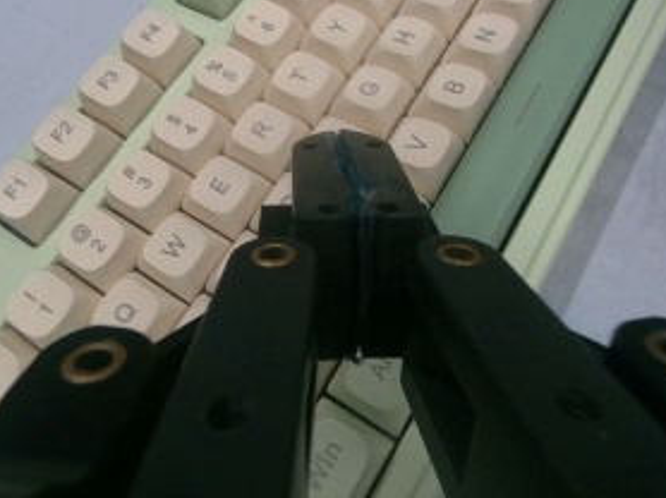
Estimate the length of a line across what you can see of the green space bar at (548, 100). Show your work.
Real span ~ 1.8 cm
Edges: (508, 79), (572, 112)
Span in the image = sqrt((572 - 508)**2 + (112 - 79)**2) = 72 px
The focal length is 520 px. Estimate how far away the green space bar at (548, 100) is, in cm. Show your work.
Distance from the camera = focal length * real span / span in the image = 520 * 1.8 / 72 = 13.0 cm
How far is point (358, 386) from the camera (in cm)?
10.6
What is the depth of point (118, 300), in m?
0.122
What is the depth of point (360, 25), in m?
0.145
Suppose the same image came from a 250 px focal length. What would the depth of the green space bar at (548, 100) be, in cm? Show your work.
Distance from the camera = focal length * real span / span in the image = 250 * 1.8 / 72 = 6.2 cm
